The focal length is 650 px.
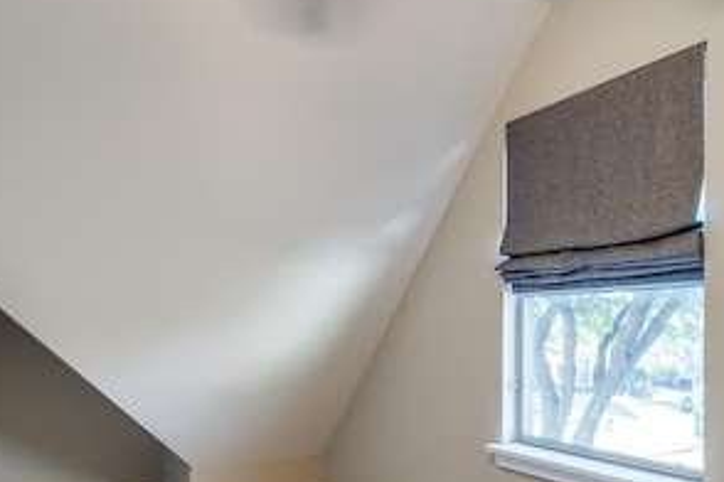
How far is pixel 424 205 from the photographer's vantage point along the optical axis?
2703 millimetres

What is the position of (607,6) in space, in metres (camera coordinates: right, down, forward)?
(0.78, -0.73, 2.07)

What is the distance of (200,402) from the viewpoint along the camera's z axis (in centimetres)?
314

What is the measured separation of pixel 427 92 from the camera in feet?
7.80

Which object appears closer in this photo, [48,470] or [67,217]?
[67,217]

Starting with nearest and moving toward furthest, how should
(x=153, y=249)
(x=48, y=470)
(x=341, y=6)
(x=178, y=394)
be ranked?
(x=341, y=6), (x=153, y=249), (x=178, y=394), (x=48, y=470)

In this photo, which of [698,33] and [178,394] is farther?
[178,394]

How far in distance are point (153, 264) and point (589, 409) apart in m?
1.67

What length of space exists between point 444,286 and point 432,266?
0.13 metres

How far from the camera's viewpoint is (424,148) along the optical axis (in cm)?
253

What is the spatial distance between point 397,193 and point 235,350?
1036 millimetres

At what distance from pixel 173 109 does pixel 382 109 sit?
68 cm

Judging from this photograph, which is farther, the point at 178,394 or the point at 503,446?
the point at 178,394

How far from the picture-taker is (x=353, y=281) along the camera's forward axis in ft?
9.49

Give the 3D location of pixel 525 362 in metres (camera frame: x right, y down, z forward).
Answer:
(0.63, 0.47, 2.38)

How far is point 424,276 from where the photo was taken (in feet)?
9.50

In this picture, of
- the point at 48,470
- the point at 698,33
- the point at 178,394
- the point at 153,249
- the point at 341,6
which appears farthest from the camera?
the point at 48,470

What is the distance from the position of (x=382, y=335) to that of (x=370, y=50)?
1.45 m

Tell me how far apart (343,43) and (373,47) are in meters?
0.10

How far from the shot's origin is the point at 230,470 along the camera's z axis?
139 inches

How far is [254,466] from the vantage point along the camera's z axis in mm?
3595

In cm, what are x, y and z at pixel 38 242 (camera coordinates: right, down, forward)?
(-107, 3, 242)

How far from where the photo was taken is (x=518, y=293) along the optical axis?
7.79ft
